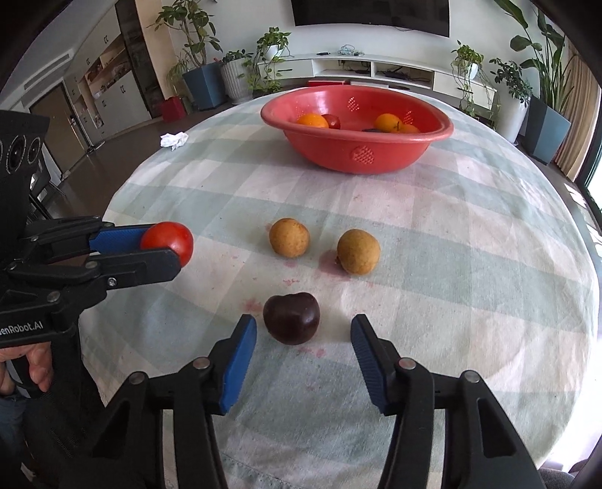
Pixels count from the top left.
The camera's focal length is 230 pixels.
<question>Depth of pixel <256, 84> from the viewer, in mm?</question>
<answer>roughly 1686 millimeters</answer>
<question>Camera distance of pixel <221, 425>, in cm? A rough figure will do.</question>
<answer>roughly 10 centimeters</answer>
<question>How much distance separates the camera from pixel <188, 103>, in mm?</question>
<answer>roughly 2045 millimeters</answer>
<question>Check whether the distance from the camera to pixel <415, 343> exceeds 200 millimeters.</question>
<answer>no</answer>
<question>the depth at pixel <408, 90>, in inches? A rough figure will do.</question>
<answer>roughly 56 inches</answer>
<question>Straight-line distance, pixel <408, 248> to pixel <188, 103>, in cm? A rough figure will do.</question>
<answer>roughly 303 centimeters</answer>
